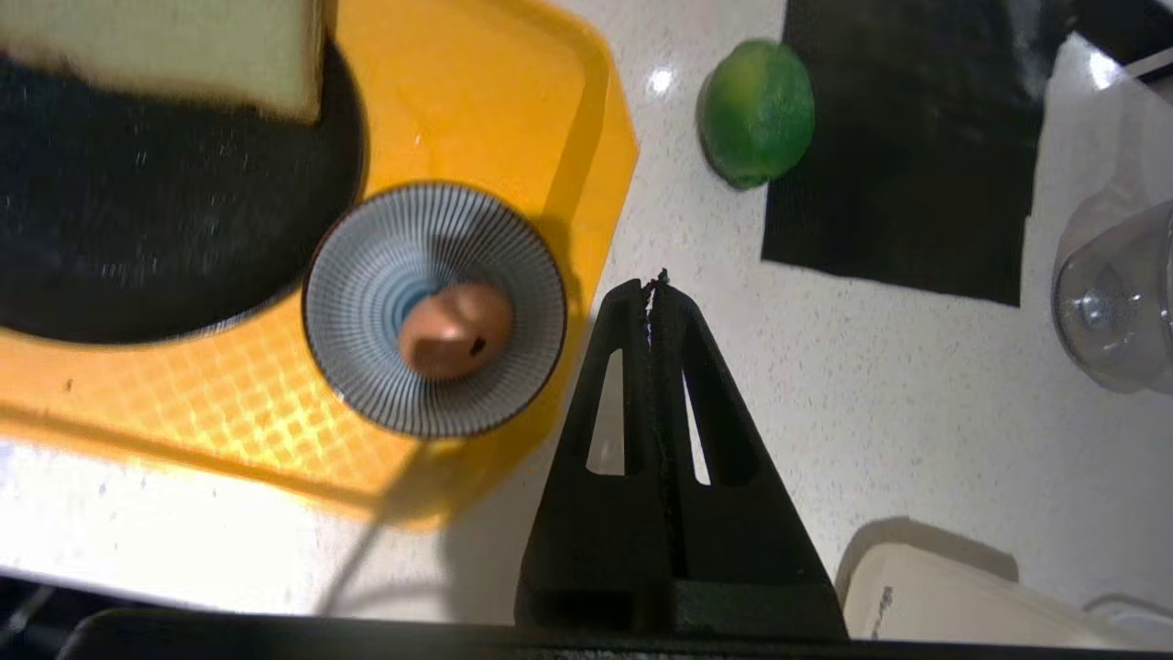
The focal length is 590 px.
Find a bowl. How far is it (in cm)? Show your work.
Position in the image: (367, 230)
Opposite edges: (337, 226), (534, 397)
Size in the image = √((534 − 337)² + (397 − 226)²) = 261 px
True size ≈ 11.7 cm
Depth = focal length × true size / size in the image = 590 × 11.7 / 261 = 26.4 cm
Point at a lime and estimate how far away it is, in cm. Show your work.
Position in the image: (758, 113)
Opposite edges: (740, 43), (771, 182)
Size in the image = √((771 − 740)² + (182 − 43)²) = 142 px
True size ≈ 8.2 cm
Depth = focal length × true size / size in the image = 590 × 8.2 / 142 = 34.1 cm
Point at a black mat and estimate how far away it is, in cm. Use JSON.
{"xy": [917, 137], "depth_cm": 44.7}
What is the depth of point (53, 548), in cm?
26.6
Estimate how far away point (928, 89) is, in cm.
45.3
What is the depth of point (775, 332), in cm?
39.8
